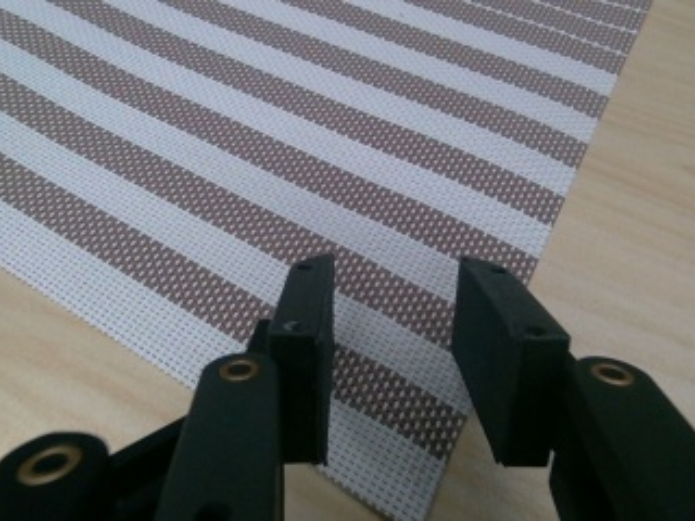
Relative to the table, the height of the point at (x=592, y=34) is 0.000 meters.
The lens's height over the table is 0.109 meters.
